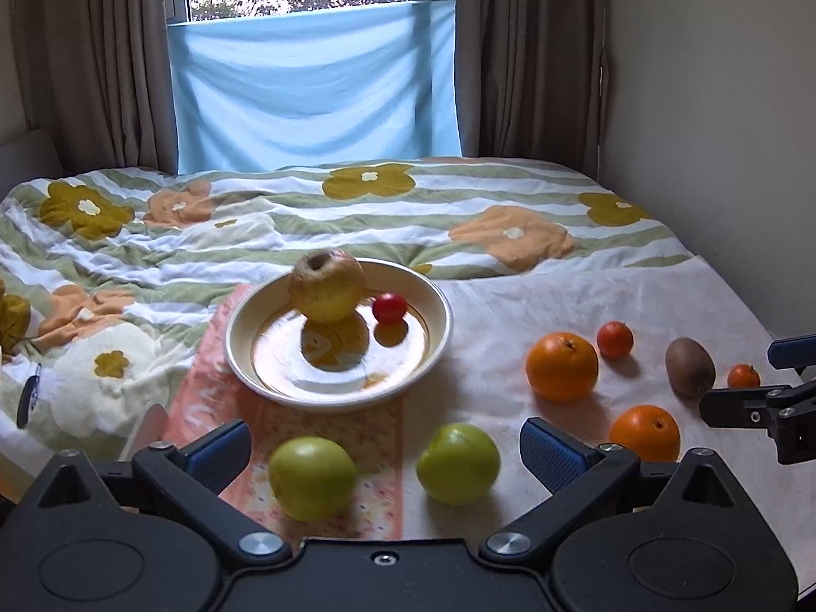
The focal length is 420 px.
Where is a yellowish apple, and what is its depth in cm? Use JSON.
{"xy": [327, 285], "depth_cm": 36.3}
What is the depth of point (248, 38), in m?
1.24
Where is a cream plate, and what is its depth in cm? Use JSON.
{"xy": [439, 342], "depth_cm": 34.1}
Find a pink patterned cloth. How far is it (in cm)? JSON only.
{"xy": [208, 404], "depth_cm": 32.9}
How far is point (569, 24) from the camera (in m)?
1.12
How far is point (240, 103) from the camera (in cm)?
139.3
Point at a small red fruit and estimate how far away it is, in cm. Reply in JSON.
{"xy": [390, 308], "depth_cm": 38.6}
